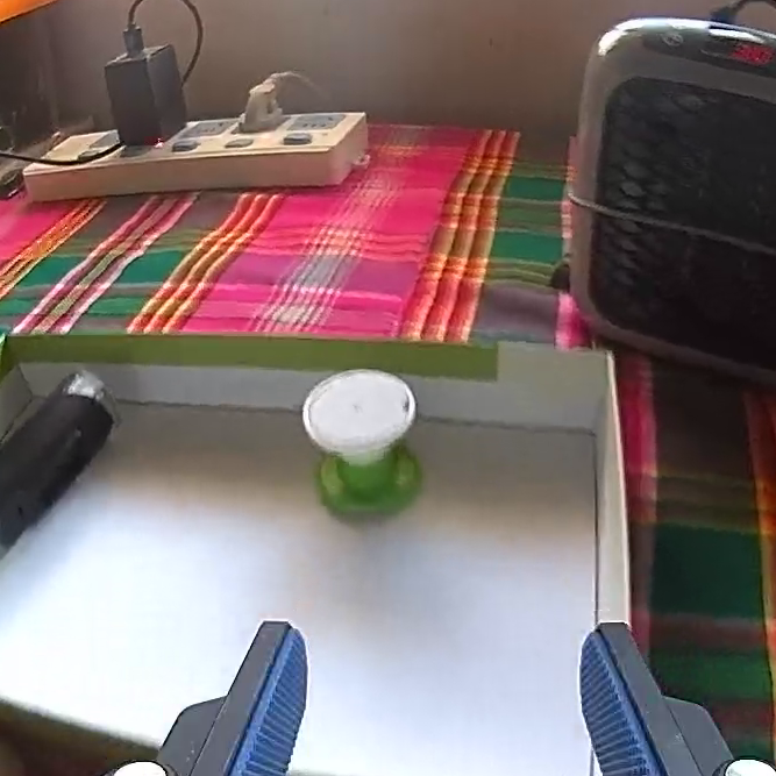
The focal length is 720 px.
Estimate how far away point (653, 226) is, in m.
0.24
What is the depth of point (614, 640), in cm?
10.8
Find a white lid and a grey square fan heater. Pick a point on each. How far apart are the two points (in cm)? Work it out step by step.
White lid: at (361, 412), depth ≈ 21.3 cm
Grey square fan heater: at (735, 161), depth ≈ 21.1 cm
Offset across the image ≈ 15.0 cm
Depth offset = 21.3 - 21.1 = 0.2 cm
Total distance = √(offset across the image² + depth offset²) = √(15.0² + 0.2²) = 15.0 cm
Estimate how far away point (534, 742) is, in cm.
17.1
